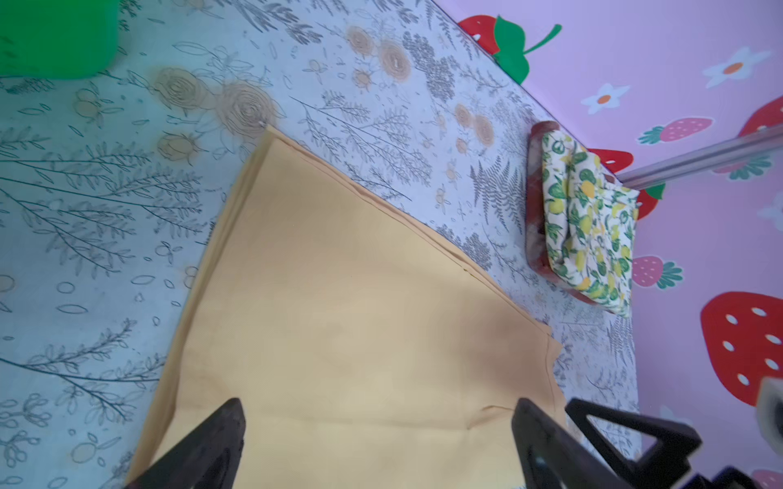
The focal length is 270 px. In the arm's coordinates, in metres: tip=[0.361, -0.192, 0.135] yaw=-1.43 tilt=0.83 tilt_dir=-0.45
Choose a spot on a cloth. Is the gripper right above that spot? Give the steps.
Cloth: at (591, 212)
Going straight down, the gripper lands at: (286, 362)
Error right in the picture ≈ 0.340 m
Error up in the picture ≈ 0.146 m
Picture right, in the arm's axes = (cos(yaw), sin(yaw)) = (cos(-1.43), sin(-1.43)) = (0.140, -0.990)
Picture up, in the arm's axes = (-sin(yaw), cos(yaw)) = (0.990, 0.140)
Move = error right * picture right + error up * picture up = 0.340 * (0.140, -0.990) + 0.146 * (0.990, 0.140) = (0.192, -0.316) m
Target = tip + move = (0.361, -0.192) + (0.192, -0.316) = (0.553, -0.508) m
Distance to move = sqrt(0.192^2 + (-0.316)^2) = 0.370 m
Lined up (within 0.02 m)? 0.370 >= 0.02, so no
